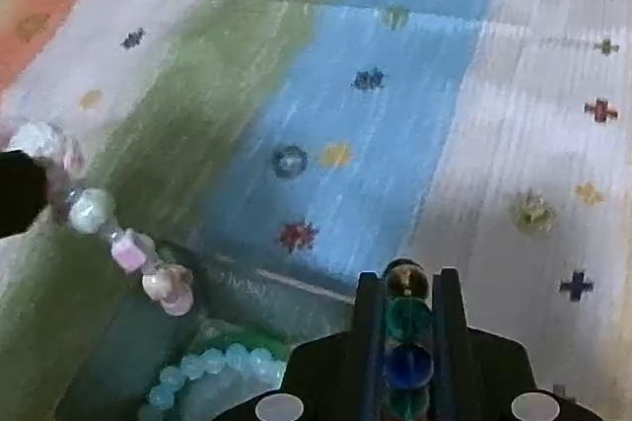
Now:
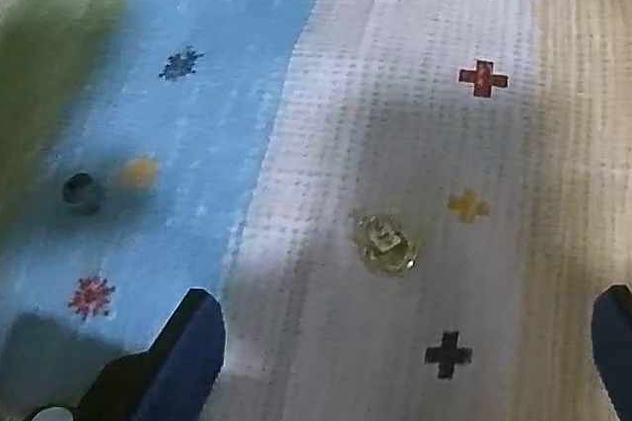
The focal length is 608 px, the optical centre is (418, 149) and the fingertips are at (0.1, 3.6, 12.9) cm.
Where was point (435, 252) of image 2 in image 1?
[566, 221]
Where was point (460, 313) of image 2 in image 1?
[584, 261]
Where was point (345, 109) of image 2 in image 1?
[502, 124]
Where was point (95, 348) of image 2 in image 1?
[300, 270]
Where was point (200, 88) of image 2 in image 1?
[387, 98]
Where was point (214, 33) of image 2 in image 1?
[395, 59]
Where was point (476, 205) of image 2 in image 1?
[594, 194]
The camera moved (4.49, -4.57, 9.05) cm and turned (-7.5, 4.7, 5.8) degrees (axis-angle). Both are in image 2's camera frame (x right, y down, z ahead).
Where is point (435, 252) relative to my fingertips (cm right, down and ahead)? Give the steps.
In image 1: (566, 221)
Lens distortion: small
With the camera's turn undone = (566, 221) rotated by (7.5, -4.7, -5.8) degrees = (516, 128)
Shift in y = 128 - 252 = -124 px
Pixels from centre = 128 - 149 = -21 px
Depth = (focal length * move down - pixels from centre * move ahead) / shift = (608 * (-4.57) - (-21) * 9.05) / (-124) = (-2778.56 - (-190.05)) / (-124) = -2588.51 / (-124) = 20.9 cm
Right of the camera = (x - centre x) * depth / focal length = (435 - 418) * 20.9 / 608 = 0.6 cm
Down from the camera = (y - centre y) * depth / focal length = (252 - 149) * 20.9 / 608 = 3.5 cm
Offset = (right, down, depth) - fingertips = (0.6, 3.5, 20.9) - (0.1, 3.6, 12.9) = (0.5, -0.1, 8.0) cm
Between the fingers? no
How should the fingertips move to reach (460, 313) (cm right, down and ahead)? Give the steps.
In image 1: (584, 261)
Lens distortion: small
With the camera's turn undone = (584, 261) rotated by (7.5, -4.7, -5.8) degrees = (536, 165)
Shift in y = 165 - 313 = -148 px
Pixels from centre = 165 - 149 = 16 px
Depth = (focal length * move down - pixels from centre * move ahead) / shift = (608 * (-4.57) - 16 * 9.05) / (-148) = (-2778.56 - 144.8) / (-148) = -2923.36 / (-148) = 19.8 cm
Right of the camera ≈ 1.4 cm
Down from the camera ≈ 5.5 cm
Offset = (right, down, depth) - fingertips = (1.4, 5.5, 19.8) - (0.1, 3.6, 12.9) = (1.3, 1.9, 6.9) cm
Between the fingers? no
